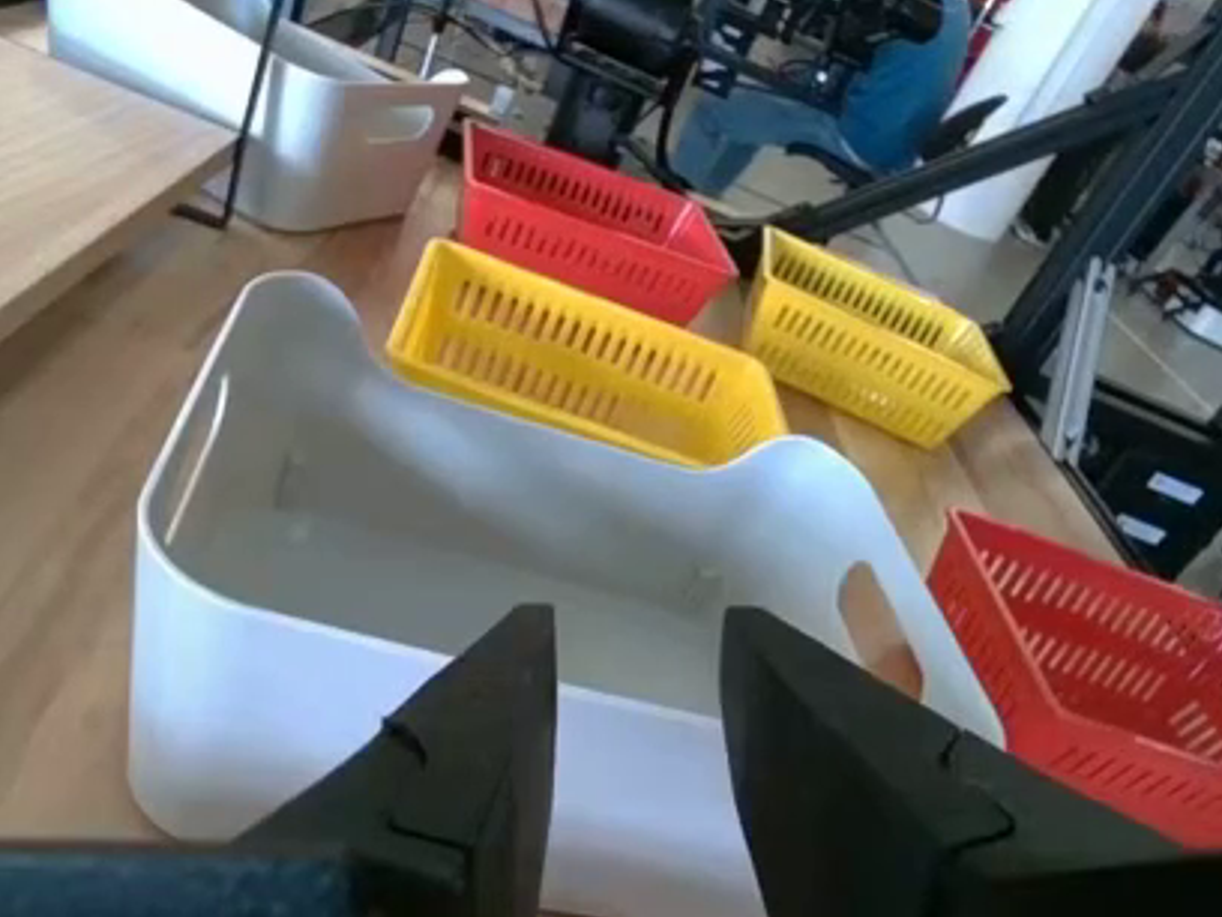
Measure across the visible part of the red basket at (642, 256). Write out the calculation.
True span ≈ 14.5 cm
Edge pixels: (466, 181), (730, 279)
Span in pixels = √((730 − 466)² + (279 − 181)²) = 282 px
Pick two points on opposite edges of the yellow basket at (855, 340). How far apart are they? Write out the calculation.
True span ≈ 14.6 cm
Edge pixels: (753, 291), (983, 400)
Span in pixels = √((983 − 753)² + (400 − 291)²) = 255 px
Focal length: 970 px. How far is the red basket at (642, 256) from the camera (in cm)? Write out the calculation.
Depth = focal length × true span / span in pixels = 970 × 14.5 / 282 = 49.9 cm
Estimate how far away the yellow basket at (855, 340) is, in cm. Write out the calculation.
Depth = focal length × true span / span in pixels = 970 × 14.6 / 255 = 55.5 cm
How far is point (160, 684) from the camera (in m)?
0.193
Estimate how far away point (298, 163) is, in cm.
46.7
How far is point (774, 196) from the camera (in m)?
0.746
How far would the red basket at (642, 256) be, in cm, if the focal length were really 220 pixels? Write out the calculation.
Depth = focal length × true span / span in pixels = 220 × 14.5 / 282 = 11.3 cm
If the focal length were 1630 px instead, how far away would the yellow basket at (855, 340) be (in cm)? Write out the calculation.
Depth = focal length × true span / span in pixels = 1630 × 14.6 / 255 = 93.3 cm
